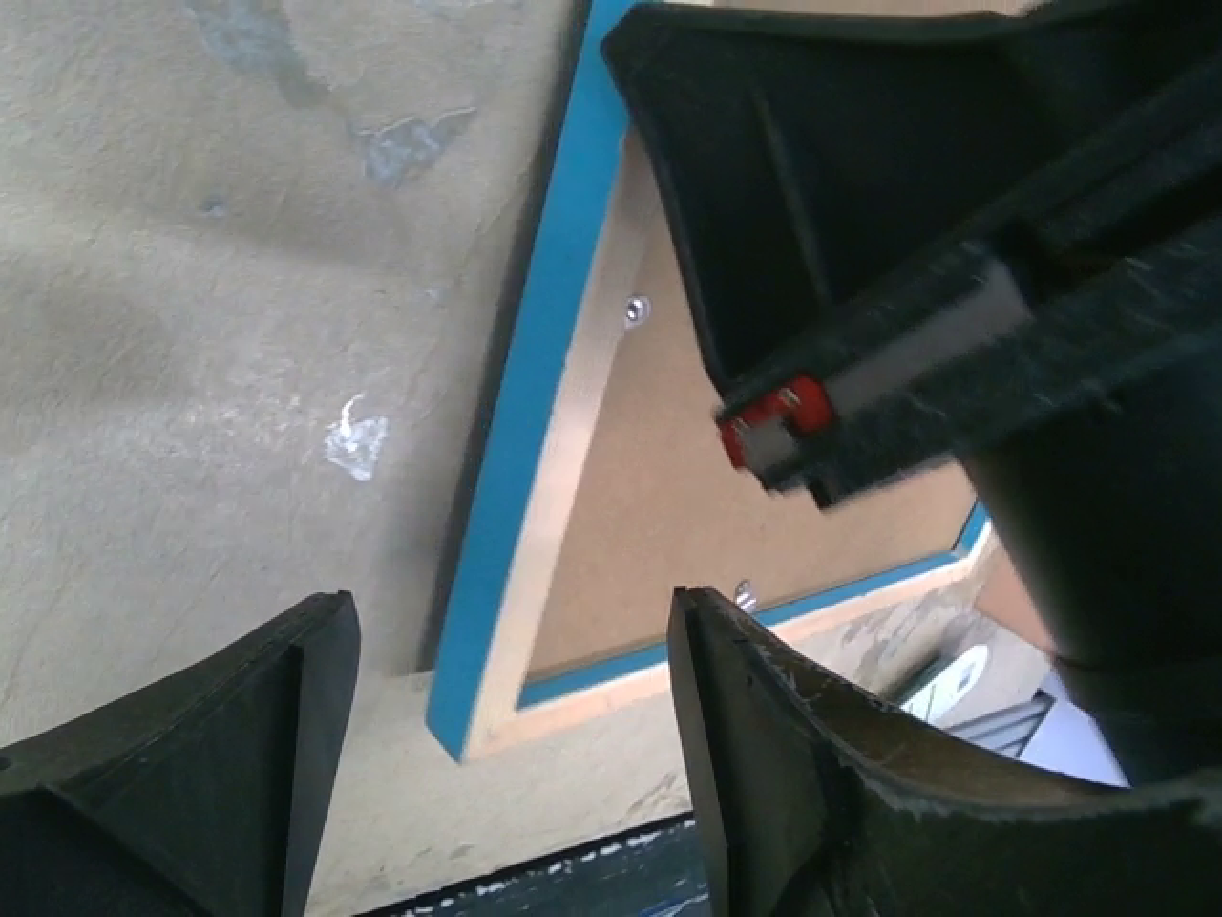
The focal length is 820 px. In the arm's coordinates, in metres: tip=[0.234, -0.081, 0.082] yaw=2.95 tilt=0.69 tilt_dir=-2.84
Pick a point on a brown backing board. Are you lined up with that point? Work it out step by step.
Brown backing board: pixel (678, 524)
Spot straight below the gripper: (347, 445)
Error right in the picture ≈ 0.100 m
Error up in the picture ≈ -0.053 m
Picture right, in the arm's axes = (cos(yaw), sin(yaw)) = (cos(2.95), sin(2.95)) = (-0.982, 0.190)
Picture up, in the arm's axes = (-sin(yaw), cos(yaw)) = (-0.190, -0.982)
Move = error right × picture right + error up × picture up = 0.100 × (-0.982, 0.190) + (-0.053) × (-0.190, -0.982) = (-0.088, 0.071) m
New position = tip + move = (0.234, -0.081) + (-0.088, 0.071) = (0.146, -0.010) m
Distance to move = √((-0.088)² + 0.071²) = 0.113 m
Lined up (within 0.02 m)? 0.113 ≥ 0.02, so no
